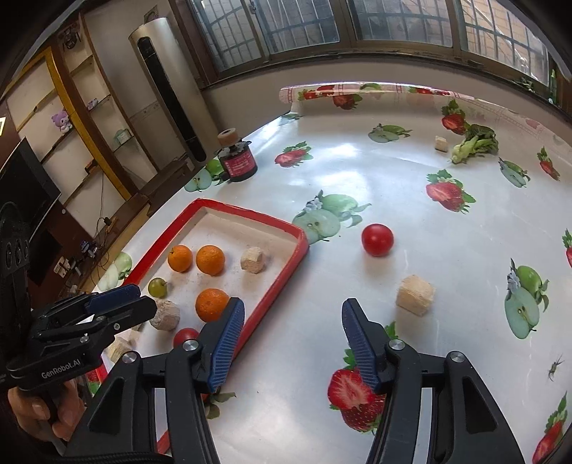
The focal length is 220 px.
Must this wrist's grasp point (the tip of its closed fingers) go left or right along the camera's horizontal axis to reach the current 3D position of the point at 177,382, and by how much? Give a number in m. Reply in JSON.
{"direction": "left", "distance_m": 0.039}

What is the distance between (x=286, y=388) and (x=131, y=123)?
207.7 centimetres

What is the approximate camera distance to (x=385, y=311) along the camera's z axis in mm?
178

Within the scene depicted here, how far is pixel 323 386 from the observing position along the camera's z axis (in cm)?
15.3

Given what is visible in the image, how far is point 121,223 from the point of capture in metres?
1.405

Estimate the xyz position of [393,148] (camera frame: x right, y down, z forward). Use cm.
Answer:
(17.7, -16.9, 32.6)

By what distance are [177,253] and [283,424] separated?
226 mm

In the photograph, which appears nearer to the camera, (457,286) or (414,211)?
(457,286)

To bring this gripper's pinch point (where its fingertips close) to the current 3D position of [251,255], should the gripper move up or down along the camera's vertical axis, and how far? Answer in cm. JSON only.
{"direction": "up", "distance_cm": 2.7}

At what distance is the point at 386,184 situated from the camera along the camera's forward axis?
0.898ft

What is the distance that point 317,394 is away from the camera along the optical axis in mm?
149

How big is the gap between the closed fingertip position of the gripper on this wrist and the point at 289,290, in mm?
88

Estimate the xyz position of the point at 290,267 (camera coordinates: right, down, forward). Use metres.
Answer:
(-0.001, 0.020, 0.204)

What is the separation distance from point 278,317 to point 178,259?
0.147 meters

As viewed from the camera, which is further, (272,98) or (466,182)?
(272,98)

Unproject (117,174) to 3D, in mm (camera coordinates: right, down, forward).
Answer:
(-1524, -629, 1403)

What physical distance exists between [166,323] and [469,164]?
49.1cm

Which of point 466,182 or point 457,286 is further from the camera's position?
point 466,182

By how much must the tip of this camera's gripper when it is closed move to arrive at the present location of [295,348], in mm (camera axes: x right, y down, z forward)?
(3, 54, 50)

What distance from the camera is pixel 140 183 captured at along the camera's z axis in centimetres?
166.0

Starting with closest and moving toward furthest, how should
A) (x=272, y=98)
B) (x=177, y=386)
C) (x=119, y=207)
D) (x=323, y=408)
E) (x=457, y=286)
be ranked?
1. (x=177, y=386)
2. (x=323, y=408)
3. (x=457, y=286)
4. (x=272, y=98)
5. (x=119, y=207)

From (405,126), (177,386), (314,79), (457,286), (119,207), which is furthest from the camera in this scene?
(119,207)

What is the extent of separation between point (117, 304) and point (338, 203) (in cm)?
27.6

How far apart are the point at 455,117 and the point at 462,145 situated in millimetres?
148

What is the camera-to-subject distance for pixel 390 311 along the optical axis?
176mm

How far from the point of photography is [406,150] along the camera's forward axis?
0.316 metres

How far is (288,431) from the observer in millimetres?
133
